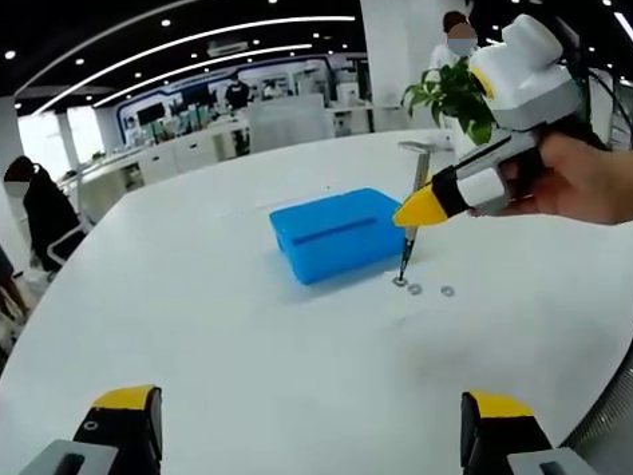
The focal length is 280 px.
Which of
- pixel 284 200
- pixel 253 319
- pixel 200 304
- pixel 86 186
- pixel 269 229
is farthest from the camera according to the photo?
pixel 86 186

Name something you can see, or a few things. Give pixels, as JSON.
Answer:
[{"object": "container", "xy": [336, 233]}]

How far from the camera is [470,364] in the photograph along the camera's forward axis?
208 millimetres

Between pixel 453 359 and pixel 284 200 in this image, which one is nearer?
pixel 453 359

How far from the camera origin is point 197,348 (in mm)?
265

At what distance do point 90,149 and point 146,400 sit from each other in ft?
21.39

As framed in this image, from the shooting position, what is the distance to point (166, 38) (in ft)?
10.93

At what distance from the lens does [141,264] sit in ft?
1.44

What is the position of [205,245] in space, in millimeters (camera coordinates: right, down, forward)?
(-192, 12, 463)

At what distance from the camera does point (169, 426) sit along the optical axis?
0.18 metres

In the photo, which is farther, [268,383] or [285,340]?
[285,340]

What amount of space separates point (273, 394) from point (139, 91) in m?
6.57

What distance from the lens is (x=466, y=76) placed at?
1.894 ft

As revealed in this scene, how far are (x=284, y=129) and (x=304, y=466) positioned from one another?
1.74 metres

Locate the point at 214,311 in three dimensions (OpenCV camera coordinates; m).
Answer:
(-0.122, 0.087, 0.315)

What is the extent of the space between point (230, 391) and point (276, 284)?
154mm

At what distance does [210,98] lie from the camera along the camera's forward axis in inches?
191.94

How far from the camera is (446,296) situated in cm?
28.8
